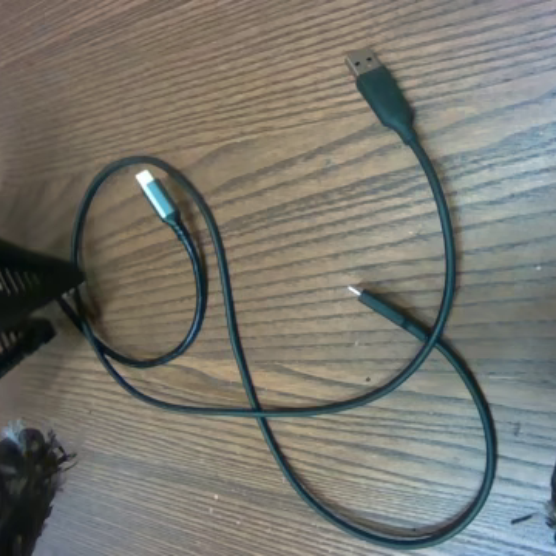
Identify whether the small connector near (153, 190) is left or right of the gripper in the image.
left

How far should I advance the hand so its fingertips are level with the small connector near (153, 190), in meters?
approximately 0.211 meters

